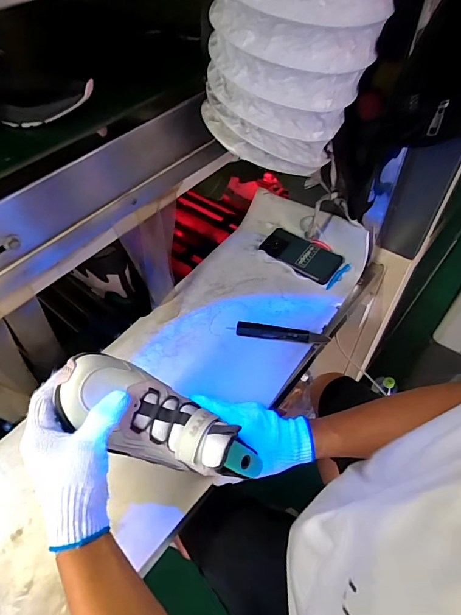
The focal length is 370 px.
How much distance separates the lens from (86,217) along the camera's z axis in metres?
0.517

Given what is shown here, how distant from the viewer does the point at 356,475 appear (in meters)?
0.482

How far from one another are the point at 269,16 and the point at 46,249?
384 mm

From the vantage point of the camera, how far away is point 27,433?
373mm

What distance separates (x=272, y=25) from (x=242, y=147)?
0.508 feet

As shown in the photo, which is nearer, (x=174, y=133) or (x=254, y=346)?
(x=174, y=133)

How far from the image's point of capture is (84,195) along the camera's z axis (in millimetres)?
506

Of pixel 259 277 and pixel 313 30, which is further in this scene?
pixel 259 277

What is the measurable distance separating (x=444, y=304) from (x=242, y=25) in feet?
3.391

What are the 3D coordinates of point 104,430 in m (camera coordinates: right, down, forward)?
(-0.127, 0.123, 0.370)

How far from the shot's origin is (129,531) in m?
0.497

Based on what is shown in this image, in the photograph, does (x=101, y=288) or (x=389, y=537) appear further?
(x=101, y=288)

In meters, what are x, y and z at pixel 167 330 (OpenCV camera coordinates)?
(-0.118, 0.043, 0.689)

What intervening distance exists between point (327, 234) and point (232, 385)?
38.2cm

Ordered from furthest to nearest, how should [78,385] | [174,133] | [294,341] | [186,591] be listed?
[186,591], [294,341], [174,133], [78,385]

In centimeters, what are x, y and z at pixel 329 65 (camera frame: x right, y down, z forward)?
(11.2, -27.5, 41.8)

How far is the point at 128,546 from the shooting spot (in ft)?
1.603

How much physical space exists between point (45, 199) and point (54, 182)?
24 millimetres

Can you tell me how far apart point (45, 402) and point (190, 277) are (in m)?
0.417

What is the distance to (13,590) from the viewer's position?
1.504 feet

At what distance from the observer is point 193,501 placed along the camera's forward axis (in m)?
0.515

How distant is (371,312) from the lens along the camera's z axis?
0.920 metres

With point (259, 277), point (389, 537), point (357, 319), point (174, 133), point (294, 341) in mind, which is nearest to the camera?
point (389, 537)
